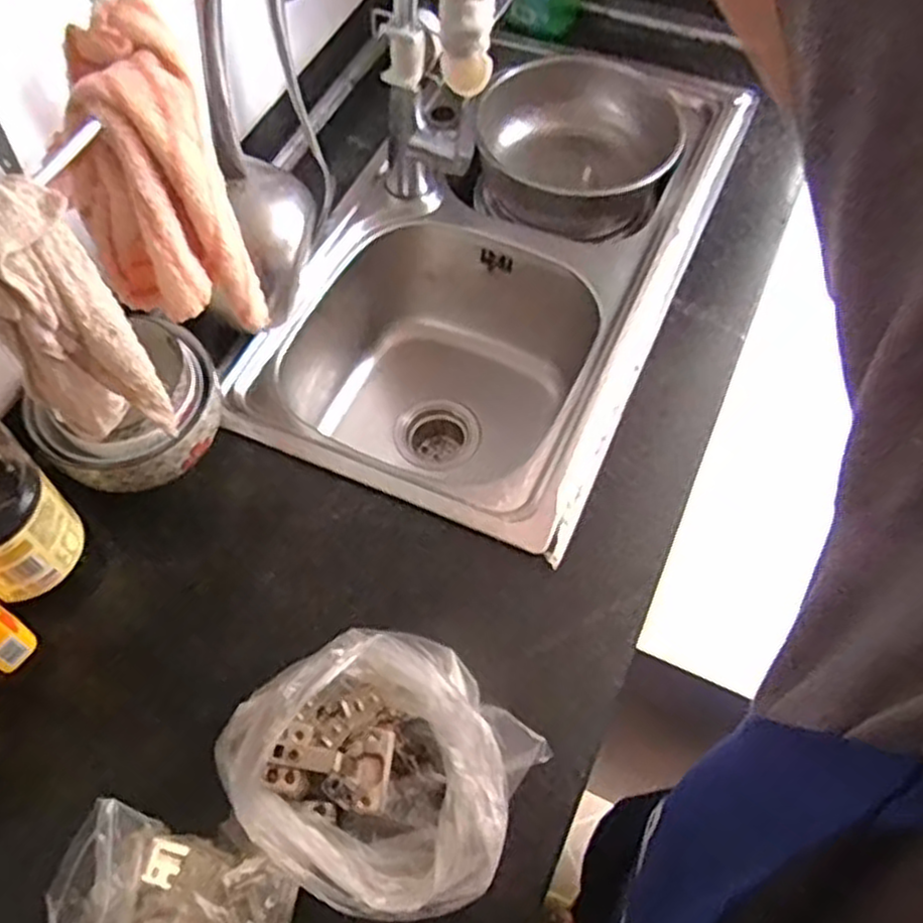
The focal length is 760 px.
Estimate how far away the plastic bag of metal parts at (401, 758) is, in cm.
57.1
